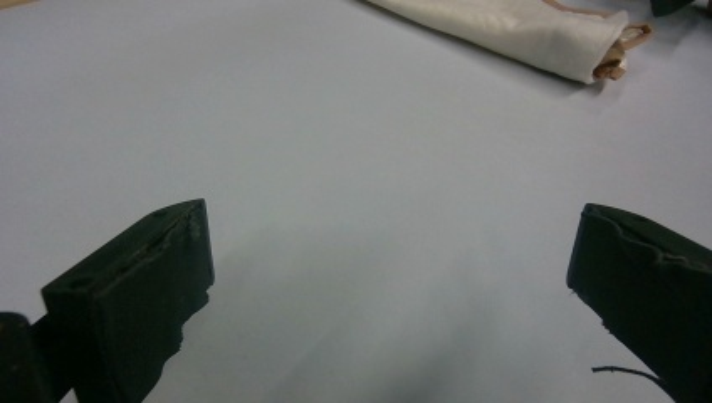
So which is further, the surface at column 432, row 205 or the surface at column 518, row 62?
The surface at column 518, row 62
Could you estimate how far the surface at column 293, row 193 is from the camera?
Around 177 millimetres
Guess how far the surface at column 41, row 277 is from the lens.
Around 142 millimetres
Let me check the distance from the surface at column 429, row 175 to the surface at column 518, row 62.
Around 146 millimetres
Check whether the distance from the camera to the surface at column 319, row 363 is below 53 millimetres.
No
